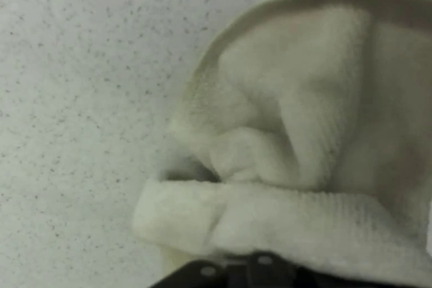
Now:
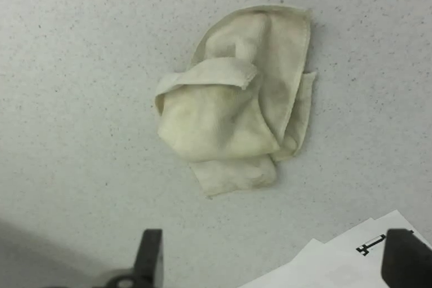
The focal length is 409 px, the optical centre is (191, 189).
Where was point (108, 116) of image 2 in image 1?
[43, 208]
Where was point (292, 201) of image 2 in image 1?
hidden
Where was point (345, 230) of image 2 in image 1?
out of view
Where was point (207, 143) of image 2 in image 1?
hidden
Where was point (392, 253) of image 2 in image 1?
on the gripper
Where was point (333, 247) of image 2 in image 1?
out of view
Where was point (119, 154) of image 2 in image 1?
[77, 260]
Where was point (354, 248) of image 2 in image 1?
out of view
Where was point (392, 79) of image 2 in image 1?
out of view
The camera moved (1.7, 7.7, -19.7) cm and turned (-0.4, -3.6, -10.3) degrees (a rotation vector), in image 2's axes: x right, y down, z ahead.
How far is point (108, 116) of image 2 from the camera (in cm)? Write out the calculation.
In image 1: (43, 208)
Lens distortion: small
Without the rotation = (43, 208) rotated by (0.4, 3.6, 10.3) degrees = (71, 181)
Shift in y = 181 - 116 = 65 px
Pixels from centre = 181 - 189 = -8 px
Depth = (focal length * move down - pixels from centre * move ahead) / shift = (409 * 7.7 - (-8) * (-19.7)) / 65 = (3149.3 - 157.6) / 65 = 2991.7 / 65 = 46.0 cm
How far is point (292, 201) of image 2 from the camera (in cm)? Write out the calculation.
In image 1: hidden, so can't triangulate
Depth by eye ≈ 49.6 cm
